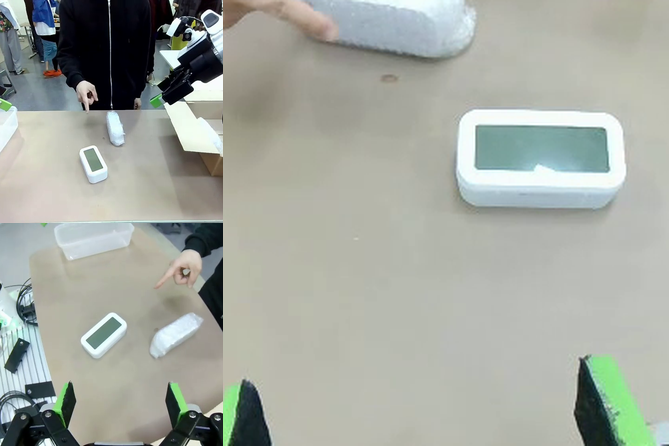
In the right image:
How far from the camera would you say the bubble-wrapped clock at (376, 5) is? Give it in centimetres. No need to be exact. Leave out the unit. 48
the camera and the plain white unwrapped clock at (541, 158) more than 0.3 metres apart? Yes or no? yes
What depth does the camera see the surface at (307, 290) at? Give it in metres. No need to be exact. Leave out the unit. 0.47
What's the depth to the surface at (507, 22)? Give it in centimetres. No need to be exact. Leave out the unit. 55
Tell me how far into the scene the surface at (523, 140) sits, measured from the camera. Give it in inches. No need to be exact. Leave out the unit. 18
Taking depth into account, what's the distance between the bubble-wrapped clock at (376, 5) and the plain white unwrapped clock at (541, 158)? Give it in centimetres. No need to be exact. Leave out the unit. 20
